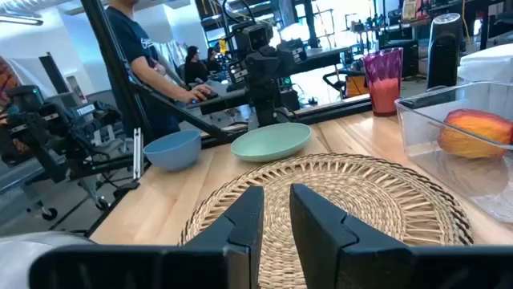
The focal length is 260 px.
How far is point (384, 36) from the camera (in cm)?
460.4
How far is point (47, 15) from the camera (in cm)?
431.8
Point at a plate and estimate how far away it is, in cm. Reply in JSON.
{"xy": [271, 140], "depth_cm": 66.6}
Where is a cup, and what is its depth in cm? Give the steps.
Position in the image: (383, 79)
Edges: (383, 50), (383, 116)
Apparent span = 116 - 50 = 66 px
Real span: about 16.3 cm
Depth = focal length * real span / apparent span = 260 * 16.3 / 66 = 64.2 cm
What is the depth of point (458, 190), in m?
0.348
